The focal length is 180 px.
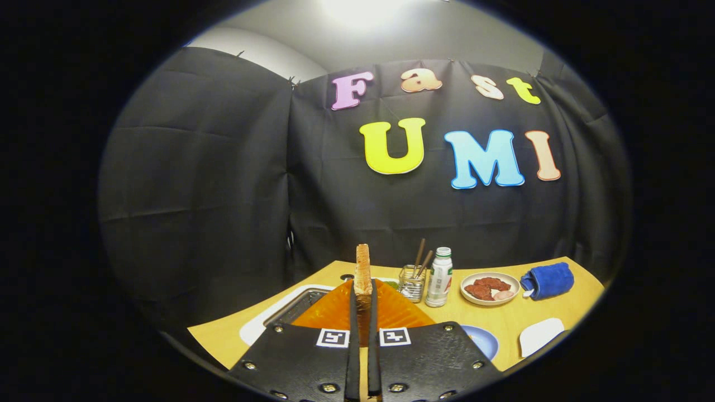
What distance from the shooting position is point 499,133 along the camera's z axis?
60.7 centimetres

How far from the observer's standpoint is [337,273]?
0.698 metres

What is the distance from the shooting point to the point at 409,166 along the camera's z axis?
78.8 centimetres

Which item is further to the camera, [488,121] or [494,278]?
[488,121]

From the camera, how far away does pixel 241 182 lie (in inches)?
29.45

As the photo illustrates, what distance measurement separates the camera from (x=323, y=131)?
3.041 ft

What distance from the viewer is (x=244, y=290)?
69.1 centimetres

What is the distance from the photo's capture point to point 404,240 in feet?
2.614

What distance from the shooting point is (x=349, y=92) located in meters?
0.878

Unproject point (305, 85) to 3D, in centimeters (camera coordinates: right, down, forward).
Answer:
(-41.4, -101.4, 98.5)

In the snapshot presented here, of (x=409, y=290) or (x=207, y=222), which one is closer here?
(x=409, y=290)

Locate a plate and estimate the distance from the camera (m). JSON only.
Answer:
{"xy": [490, 288], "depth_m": 0.419}

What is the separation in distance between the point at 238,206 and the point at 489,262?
47.58 inches

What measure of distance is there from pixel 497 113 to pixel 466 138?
0.935ft

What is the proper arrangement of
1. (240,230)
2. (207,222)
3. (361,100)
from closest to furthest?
(207,222)
(240,230)
(361,100)

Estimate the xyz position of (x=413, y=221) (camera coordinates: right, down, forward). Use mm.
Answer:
(225, 67, 782)

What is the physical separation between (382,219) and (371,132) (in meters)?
0.502

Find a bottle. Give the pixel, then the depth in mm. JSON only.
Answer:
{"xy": [439, 277], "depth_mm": 401}

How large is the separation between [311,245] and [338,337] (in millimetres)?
960
